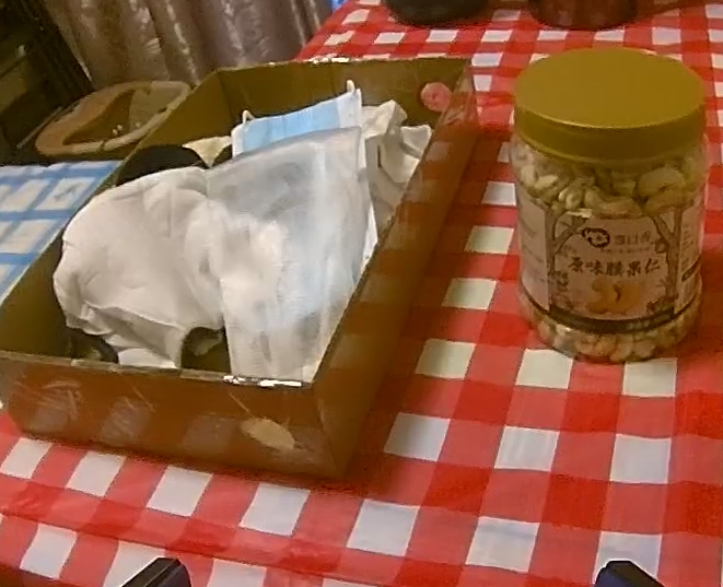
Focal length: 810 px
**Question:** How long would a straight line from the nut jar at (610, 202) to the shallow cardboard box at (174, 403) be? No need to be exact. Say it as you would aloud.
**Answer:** two hundred nineteen millimetres

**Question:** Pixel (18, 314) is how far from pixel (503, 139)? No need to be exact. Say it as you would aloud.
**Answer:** three hundred sixty-one millimetres

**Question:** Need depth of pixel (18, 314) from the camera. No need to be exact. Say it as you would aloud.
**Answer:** four hundred forty-three millimetres

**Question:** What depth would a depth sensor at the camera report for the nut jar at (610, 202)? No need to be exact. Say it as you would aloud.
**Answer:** three hundred fifty millimetres

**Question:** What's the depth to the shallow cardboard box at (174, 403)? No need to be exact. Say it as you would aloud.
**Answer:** three hundred seventy-five millimetres

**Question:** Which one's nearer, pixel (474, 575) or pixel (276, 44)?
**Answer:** pixel (474, 575)

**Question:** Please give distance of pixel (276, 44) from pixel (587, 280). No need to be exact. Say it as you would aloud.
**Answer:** one thousand seven hundred eighty-four millimetres

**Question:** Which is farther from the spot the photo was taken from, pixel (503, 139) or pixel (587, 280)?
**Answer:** pixel (503, 139)

